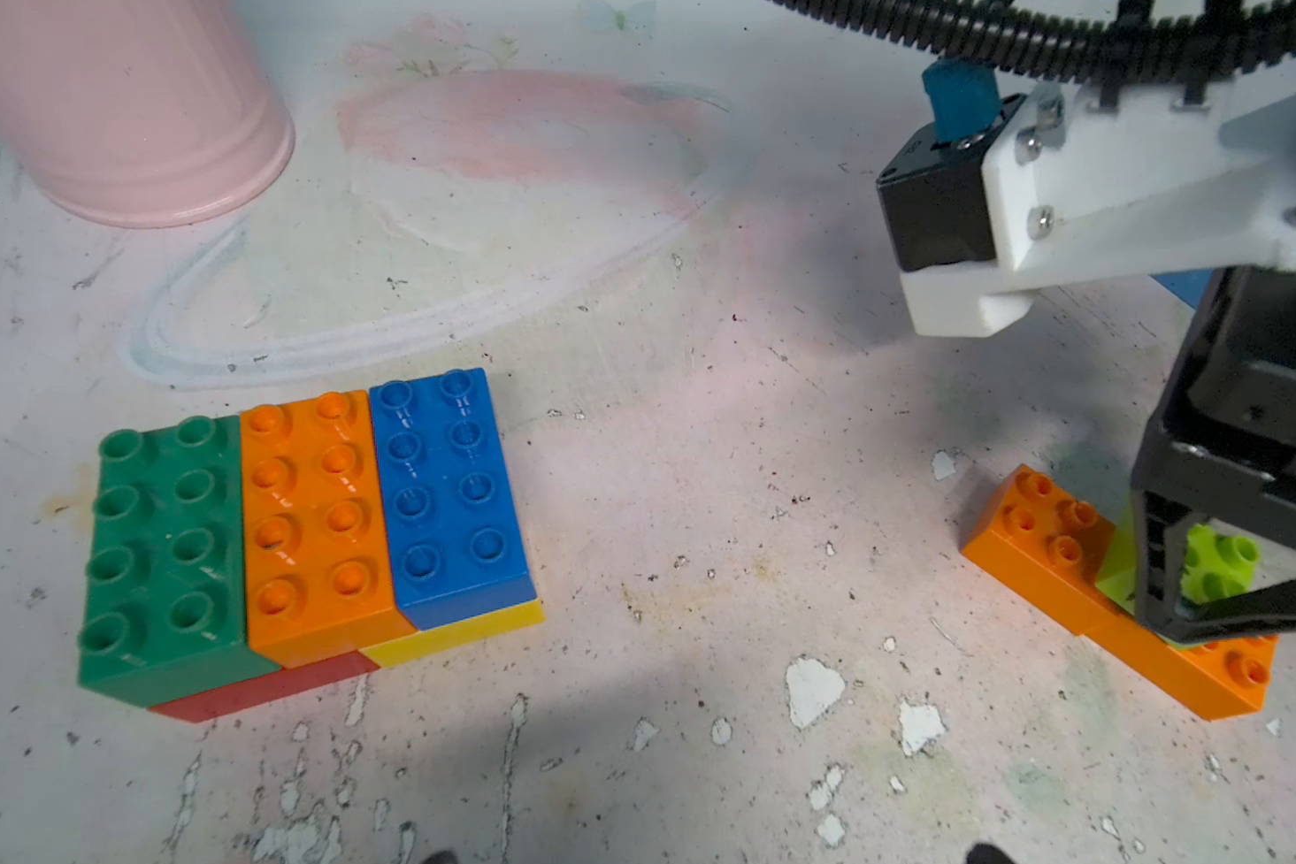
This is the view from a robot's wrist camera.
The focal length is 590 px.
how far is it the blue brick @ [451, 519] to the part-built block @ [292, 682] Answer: 6.1 cm
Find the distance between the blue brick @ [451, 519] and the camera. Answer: 15.5 cm
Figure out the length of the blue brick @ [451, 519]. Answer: 6.6 cm
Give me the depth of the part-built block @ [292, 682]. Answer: 16.0 cm
